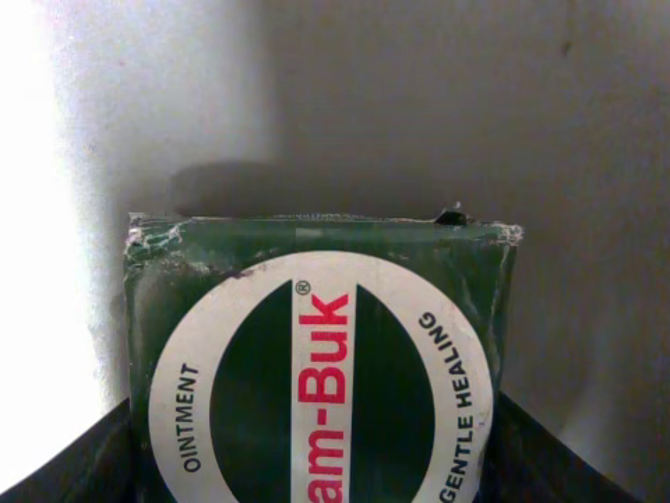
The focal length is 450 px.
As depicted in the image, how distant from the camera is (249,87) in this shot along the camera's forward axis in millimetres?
85

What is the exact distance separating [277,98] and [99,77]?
0.110 ft

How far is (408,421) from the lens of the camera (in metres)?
0.070

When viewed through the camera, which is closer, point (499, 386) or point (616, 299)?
point (499, 386)

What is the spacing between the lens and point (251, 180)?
8.8 cm

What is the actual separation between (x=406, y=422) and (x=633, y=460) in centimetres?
6.6

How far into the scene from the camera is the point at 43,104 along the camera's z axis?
0.081 meters

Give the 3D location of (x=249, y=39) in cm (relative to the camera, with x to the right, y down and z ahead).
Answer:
(-1.6, -4.0, 8.4)

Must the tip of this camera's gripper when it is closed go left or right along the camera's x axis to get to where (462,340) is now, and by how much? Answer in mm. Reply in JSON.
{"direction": "right", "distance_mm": 27}

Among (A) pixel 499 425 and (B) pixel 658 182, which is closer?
(A) pixel 499 425

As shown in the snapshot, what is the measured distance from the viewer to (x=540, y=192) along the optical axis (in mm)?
93

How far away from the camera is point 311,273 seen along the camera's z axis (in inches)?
2.62

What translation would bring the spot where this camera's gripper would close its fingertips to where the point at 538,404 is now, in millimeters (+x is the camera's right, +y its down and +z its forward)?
(51, -1, 4)

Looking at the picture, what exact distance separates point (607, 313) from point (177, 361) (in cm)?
8.6

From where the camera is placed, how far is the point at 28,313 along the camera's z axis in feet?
0.286

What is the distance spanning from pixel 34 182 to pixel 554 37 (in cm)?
10.4

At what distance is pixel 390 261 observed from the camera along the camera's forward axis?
0.067 meters

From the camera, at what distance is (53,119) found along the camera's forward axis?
3.23 inches

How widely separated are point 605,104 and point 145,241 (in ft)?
0.292

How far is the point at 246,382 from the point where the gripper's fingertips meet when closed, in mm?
31

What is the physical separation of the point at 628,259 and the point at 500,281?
45mm

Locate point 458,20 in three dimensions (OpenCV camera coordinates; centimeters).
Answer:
(2.3, -4.4, 8.7)

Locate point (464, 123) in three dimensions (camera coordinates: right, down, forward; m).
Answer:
(0.025, -0.025, 0.090)

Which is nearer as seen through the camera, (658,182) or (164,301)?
(164,301)
